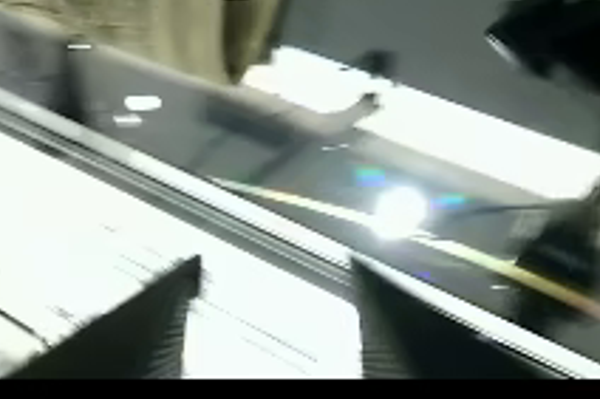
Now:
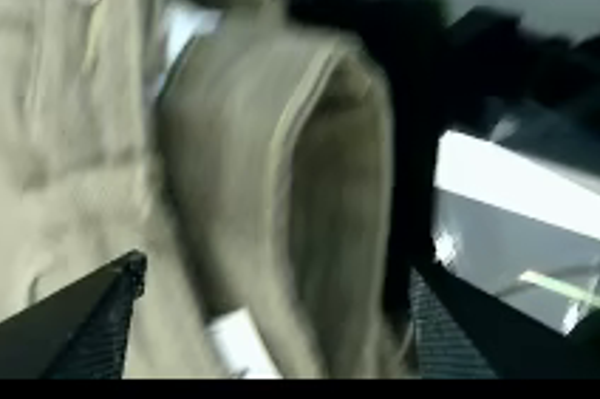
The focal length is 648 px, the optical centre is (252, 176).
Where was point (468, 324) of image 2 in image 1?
on the gripper
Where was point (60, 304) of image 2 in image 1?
on the gripper
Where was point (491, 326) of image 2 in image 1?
on the gripper
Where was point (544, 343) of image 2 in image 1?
on the gripper
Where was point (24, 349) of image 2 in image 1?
on the gripper
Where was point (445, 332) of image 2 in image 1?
on the gripper
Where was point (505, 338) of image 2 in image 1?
on the gripper
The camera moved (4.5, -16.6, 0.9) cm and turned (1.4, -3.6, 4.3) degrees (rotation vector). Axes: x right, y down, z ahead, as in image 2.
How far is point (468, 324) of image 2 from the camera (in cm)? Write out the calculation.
In image 1: it moves with the camera, so can't triangulate
Estimated depth: about 13.0 cm
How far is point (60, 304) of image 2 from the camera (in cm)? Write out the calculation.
In image 1: it moves with the camera, so can't triangulate
Estimated depth: about 13.2 cm
